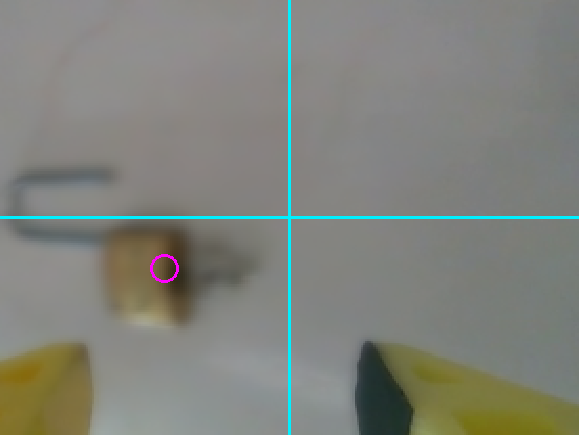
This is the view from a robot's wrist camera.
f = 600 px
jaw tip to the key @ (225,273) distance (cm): 8
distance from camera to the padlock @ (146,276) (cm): 18
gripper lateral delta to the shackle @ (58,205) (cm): left by 6
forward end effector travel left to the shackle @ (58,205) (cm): 12
